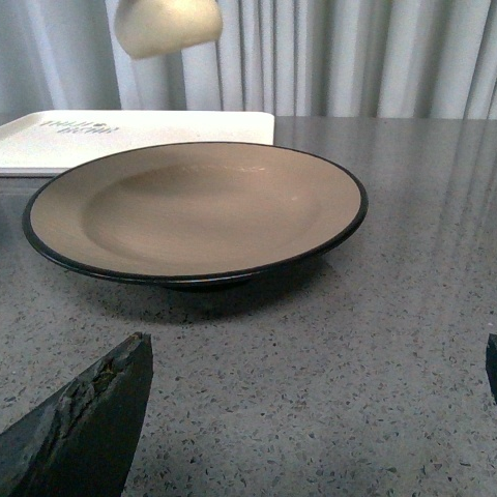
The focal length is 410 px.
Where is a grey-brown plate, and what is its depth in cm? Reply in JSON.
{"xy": [195, 207], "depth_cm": 32.4}
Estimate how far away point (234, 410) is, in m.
0.184
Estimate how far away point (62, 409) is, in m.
0.072
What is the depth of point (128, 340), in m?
0.094
